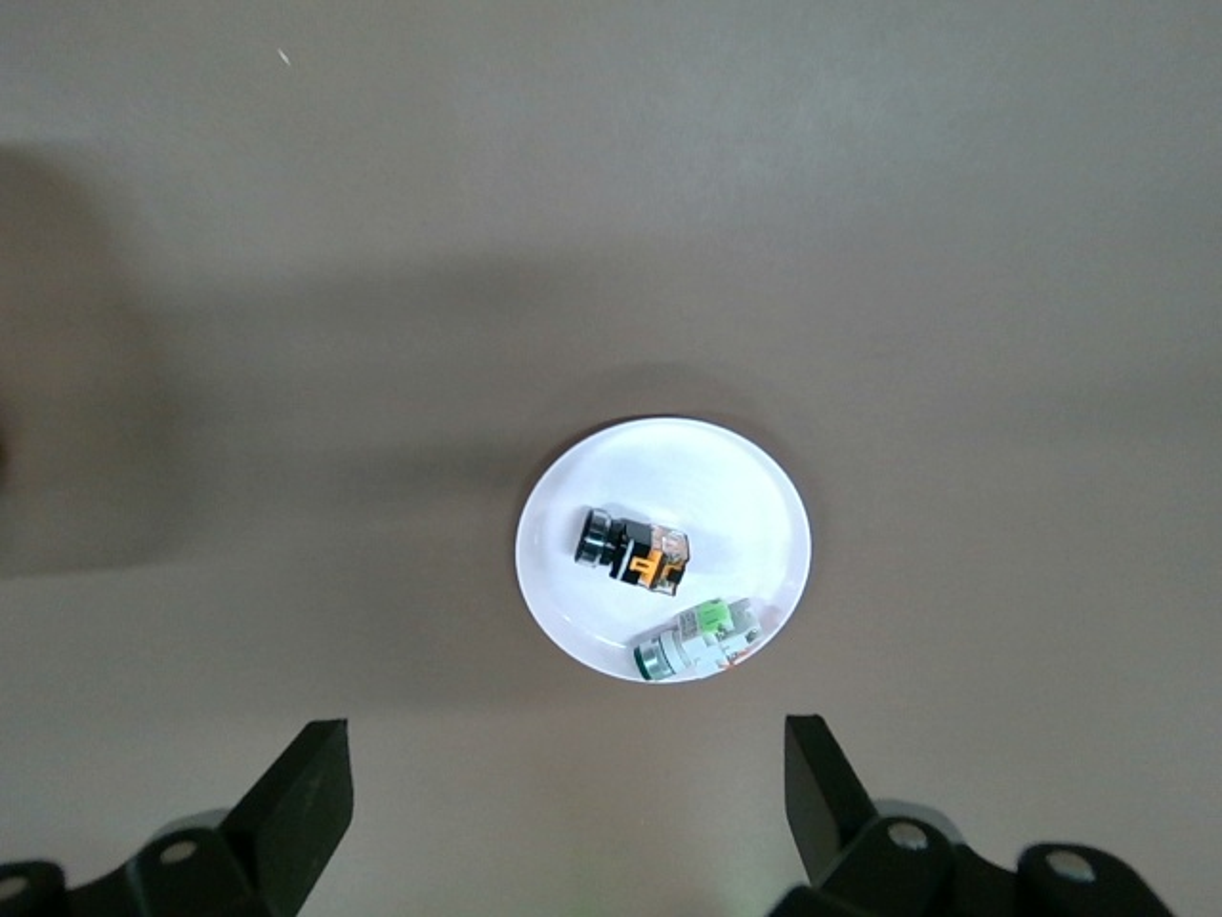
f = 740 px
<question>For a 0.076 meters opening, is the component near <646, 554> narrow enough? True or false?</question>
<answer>True</answer>
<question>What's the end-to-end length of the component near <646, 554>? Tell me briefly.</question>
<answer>around 0.06 meters</answer>
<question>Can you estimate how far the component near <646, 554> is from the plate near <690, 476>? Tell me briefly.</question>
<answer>Roughly 0.06 meters.</answer>
